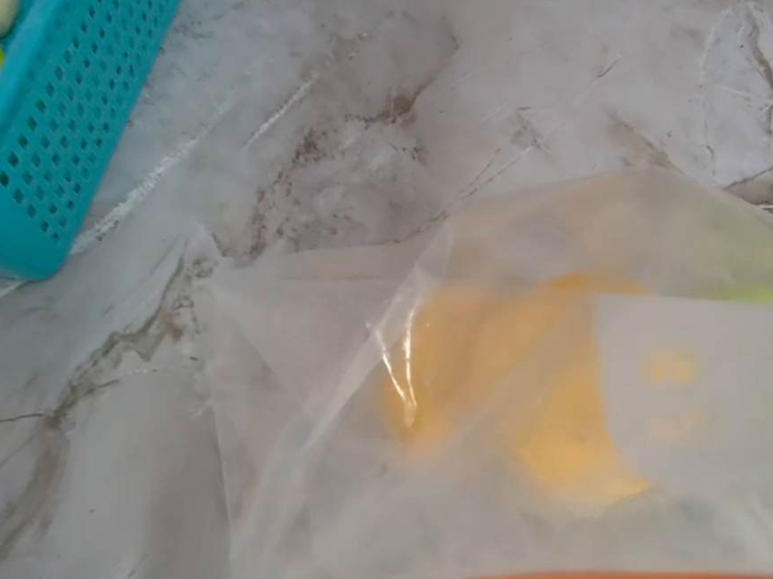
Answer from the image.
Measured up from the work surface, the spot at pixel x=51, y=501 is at 0.0in.
